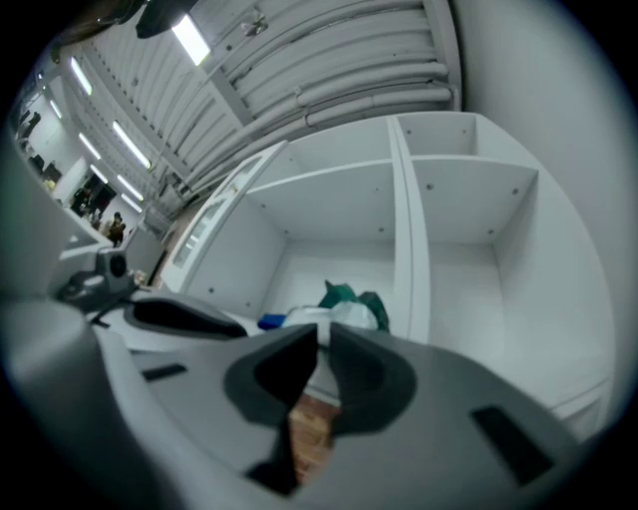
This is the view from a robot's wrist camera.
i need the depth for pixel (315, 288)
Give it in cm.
approximately 42.1 centimeters

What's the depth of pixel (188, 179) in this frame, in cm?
approximately 174.3 centimeters

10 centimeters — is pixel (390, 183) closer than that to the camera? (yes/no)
no

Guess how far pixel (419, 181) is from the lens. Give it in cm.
approximately 22.7 centimeters

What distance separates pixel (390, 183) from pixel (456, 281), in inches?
approximately 10.9 inches

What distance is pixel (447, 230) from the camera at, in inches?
approximately 11.9 inches

